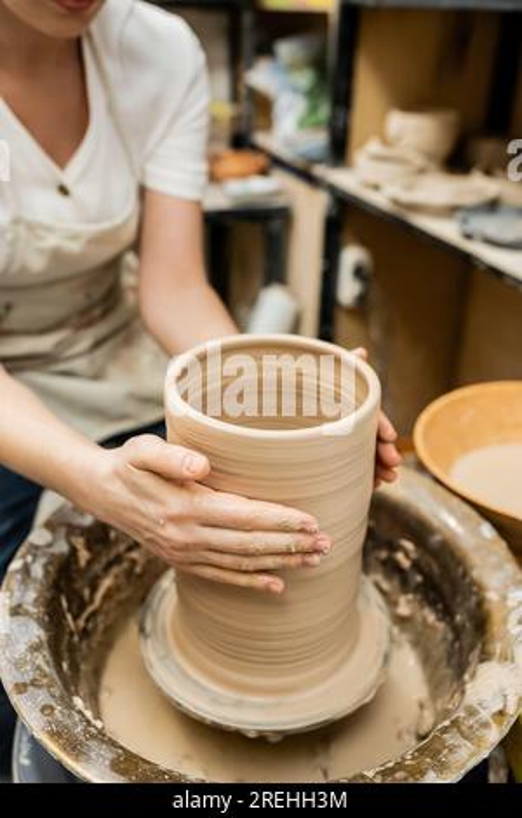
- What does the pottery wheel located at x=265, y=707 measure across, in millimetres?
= 195
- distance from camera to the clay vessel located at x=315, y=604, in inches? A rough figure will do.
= 37
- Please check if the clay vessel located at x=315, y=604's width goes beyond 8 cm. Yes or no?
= yes
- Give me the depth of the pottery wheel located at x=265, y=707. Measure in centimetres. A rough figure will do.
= 95
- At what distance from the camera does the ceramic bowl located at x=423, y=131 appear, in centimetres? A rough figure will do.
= 161
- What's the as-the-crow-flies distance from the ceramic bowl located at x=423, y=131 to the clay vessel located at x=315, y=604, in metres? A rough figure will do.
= 0.88
